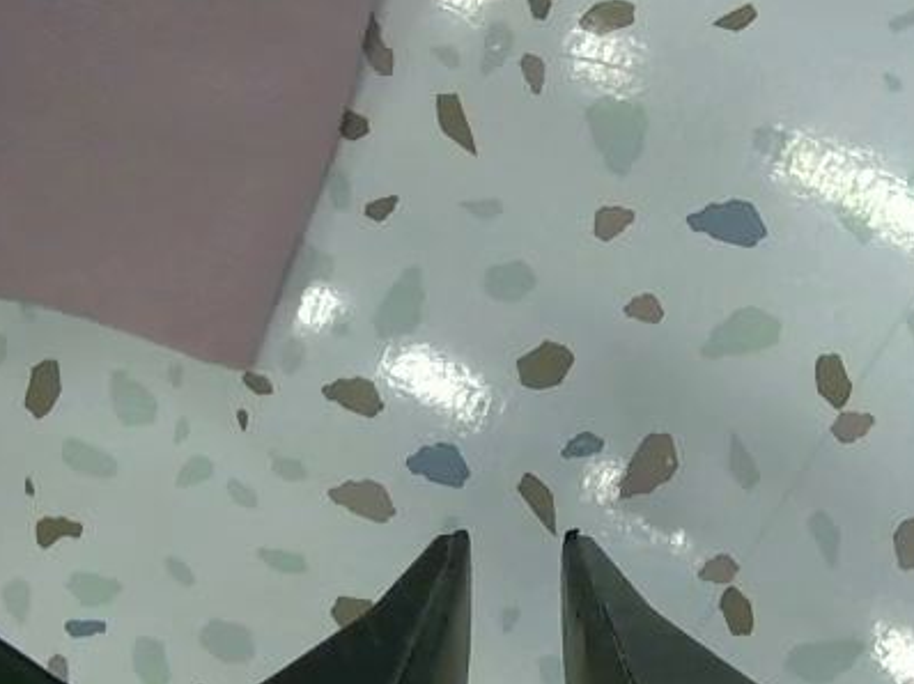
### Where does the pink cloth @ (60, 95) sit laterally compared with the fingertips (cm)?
Just about 12.6 centimeters left.

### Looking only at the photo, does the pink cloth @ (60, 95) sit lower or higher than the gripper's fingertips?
The pink cloth @ (60, 95) is higher in the photo.

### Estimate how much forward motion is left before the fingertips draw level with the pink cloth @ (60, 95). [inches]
5.9 inches.

